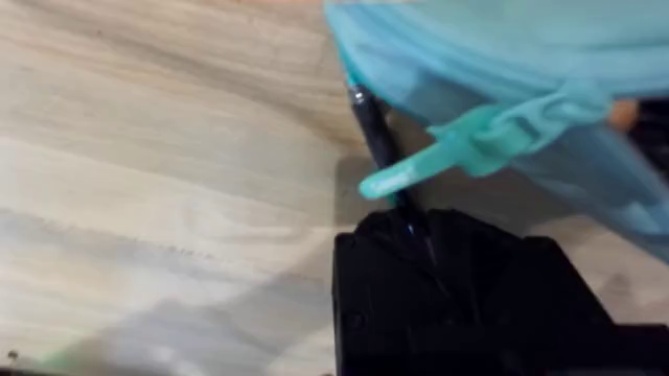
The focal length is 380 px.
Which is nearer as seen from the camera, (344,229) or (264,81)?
(264,81)

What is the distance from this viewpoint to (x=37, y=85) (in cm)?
16.9

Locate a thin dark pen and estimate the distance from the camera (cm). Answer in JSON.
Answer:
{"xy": [372, 124], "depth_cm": 17.7}

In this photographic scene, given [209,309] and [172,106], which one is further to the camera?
[209,309]

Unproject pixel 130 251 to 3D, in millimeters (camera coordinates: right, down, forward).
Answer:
(-115, 34, 218)

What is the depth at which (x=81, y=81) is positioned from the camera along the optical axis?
168 millimetres

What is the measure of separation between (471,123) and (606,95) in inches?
1.25

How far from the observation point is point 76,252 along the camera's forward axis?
21.8 centimetres

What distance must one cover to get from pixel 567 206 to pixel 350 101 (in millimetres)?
133

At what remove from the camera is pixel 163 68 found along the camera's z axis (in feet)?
0.55

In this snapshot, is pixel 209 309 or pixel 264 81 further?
pixel 209 309

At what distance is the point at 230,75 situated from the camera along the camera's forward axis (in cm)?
16.8

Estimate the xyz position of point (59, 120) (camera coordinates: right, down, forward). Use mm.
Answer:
(-127, -33, 177)

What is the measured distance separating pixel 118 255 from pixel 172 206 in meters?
0.05

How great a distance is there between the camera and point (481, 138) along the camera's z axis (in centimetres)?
10.9

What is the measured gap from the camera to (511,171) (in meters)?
0.20

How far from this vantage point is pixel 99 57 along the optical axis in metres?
0.16

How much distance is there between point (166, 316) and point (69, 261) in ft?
0.22
